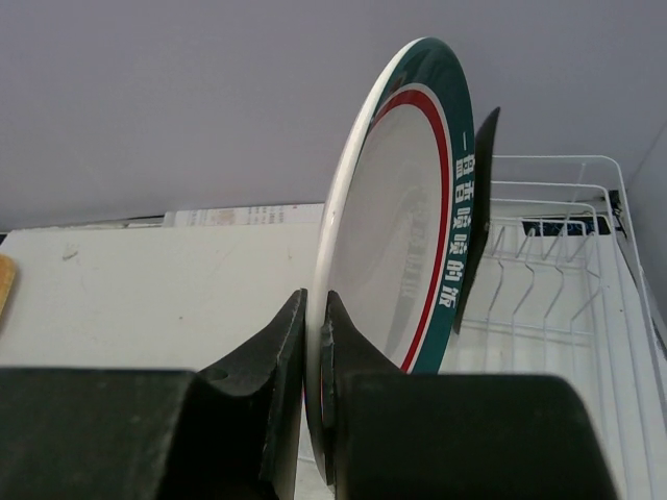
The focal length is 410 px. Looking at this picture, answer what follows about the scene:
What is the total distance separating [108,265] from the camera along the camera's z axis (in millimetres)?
649

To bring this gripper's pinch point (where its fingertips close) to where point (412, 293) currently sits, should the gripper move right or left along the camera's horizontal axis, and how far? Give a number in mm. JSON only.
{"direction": "right", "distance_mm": 53}

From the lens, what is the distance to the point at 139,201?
70.0cm

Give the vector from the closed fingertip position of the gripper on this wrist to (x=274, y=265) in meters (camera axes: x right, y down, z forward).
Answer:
(-0.081, -0.003, 0.451)

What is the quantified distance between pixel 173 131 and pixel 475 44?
40.9 centimetres

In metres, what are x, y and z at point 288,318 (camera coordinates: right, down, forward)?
(-0.013, 0.017, 0.115)

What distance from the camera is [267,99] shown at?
52.4 centimetres

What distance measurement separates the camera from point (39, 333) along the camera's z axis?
588 millimetres

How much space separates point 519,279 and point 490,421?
0.547 metres

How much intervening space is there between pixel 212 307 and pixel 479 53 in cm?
46.7

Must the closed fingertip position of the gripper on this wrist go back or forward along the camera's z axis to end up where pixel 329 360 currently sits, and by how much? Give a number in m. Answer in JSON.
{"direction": "back", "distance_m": 0.055}

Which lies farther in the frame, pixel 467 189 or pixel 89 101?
pixel 89 101

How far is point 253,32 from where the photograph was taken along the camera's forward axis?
0.455m

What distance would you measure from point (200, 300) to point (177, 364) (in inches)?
3.76

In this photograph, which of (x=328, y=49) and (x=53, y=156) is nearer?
(x=328, y=49)

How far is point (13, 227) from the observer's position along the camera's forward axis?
75.6 cm

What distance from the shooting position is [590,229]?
56.3 cm

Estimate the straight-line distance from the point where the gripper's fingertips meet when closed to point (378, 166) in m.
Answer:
0.071

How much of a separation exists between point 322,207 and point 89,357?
400 mm

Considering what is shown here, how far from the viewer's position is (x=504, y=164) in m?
0.569

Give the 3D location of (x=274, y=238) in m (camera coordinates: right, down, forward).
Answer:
(-0.092, -0.028, 0.631)

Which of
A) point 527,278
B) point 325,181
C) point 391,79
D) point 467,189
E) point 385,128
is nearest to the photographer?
point 391,79

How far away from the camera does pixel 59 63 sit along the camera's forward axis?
1.624 ft

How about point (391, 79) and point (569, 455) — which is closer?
point (569, 455)

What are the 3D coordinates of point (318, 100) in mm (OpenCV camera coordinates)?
(-20, -199, 522)

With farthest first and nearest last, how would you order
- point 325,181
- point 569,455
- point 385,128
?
1. point 325,181
2. point 385,128
3. point 569,455

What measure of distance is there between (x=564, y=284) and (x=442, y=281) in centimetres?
33.4
